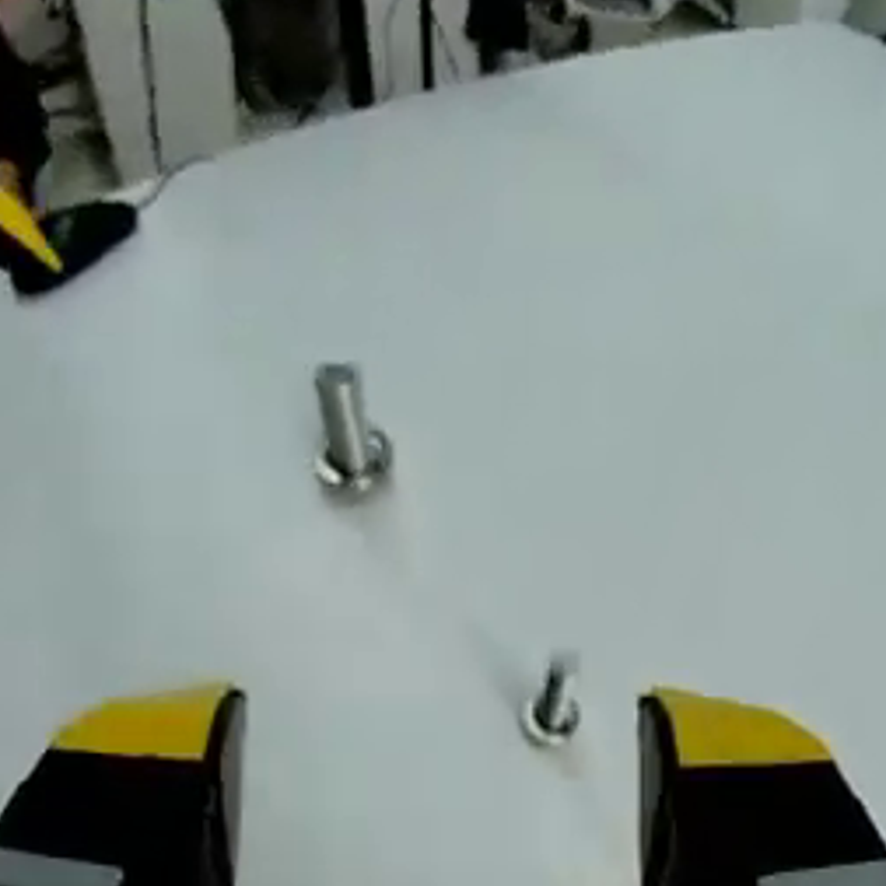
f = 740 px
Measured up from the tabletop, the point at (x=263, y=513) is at 0.0 cm.
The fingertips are 13.7 cm off the tabletop.
